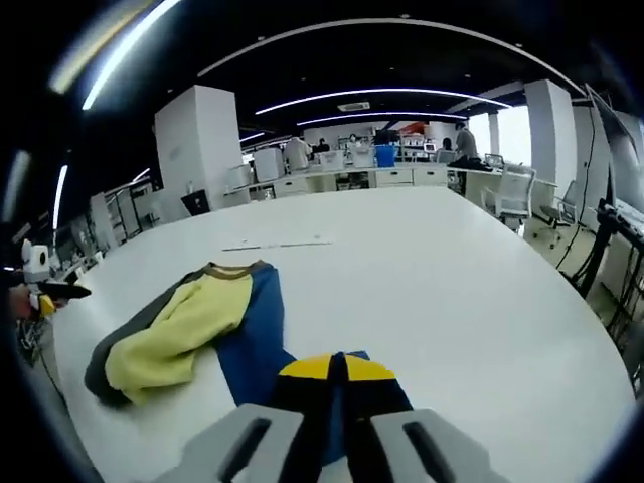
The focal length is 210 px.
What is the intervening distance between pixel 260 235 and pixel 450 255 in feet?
1.55

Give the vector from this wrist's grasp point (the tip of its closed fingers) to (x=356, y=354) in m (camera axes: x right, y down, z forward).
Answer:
(0.012, 0.042, 0.065)

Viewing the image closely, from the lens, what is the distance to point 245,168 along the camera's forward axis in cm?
243.3

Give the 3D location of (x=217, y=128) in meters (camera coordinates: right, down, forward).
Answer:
(-1.773, -1.969, 2.457)

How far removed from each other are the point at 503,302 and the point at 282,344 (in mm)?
282

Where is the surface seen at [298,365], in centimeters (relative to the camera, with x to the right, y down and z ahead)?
(-1.7, 5.4, 9.4)

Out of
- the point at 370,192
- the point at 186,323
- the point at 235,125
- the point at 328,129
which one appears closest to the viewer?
the point at 186,323

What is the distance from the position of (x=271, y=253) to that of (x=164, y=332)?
0.989 ft

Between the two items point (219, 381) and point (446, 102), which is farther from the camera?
point (446, 102)

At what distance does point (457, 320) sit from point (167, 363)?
1.096 feet

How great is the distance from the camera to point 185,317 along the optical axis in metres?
0.21

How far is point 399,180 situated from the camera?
2140 mm

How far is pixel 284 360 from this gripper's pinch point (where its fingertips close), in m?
0.10

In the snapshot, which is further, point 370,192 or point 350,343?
point 370,192

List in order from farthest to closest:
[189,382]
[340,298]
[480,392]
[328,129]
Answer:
[328,129] → [340,298] → [189,382] → [480,392]

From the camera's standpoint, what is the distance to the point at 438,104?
4568 millimetres

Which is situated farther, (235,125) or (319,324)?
(235,125)

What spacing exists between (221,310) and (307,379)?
0.784 ft

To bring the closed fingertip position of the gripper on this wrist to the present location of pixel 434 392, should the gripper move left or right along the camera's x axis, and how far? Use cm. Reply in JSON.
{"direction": "right", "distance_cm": 7.4}

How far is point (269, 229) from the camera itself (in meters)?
0.60

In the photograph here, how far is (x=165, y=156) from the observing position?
7.371ft

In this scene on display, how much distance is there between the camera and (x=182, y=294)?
1.034ft

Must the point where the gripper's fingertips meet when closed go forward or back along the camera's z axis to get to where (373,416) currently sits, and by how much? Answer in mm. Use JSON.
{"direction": "back", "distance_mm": 73}

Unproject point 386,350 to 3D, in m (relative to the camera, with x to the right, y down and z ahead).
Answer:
(0.053, 0.094, 0.193)

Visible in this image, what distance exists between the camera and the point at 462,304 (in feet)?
0.74

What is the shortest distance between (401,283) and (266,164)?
2.53 metres

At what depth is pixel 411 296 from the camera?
10.29 inches
